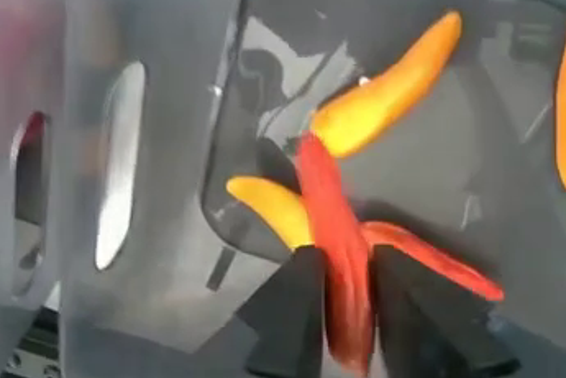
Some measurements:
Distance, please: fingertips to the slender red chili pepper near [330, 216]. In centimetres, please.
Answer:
1.4 cm
